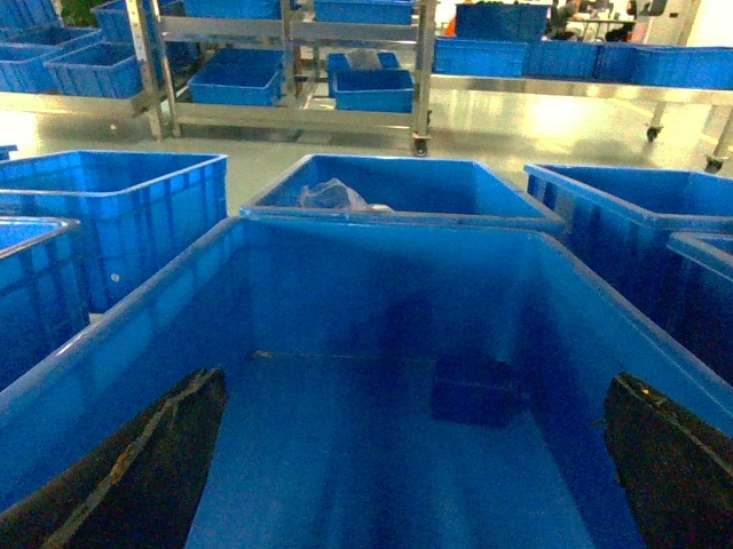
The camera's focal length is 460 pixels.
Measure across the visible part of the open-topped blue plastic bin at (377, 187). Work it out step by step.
Actual size ≈ 34.3 cm
Endpoints: (275, 181), (532, 198)
Apparent size = √((532 - 275)² + (198 - 181)²) = 258 px
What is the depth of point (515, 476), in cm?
37.0
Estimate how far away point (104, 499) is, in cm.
6.5
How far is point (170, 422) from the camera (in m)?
0.08
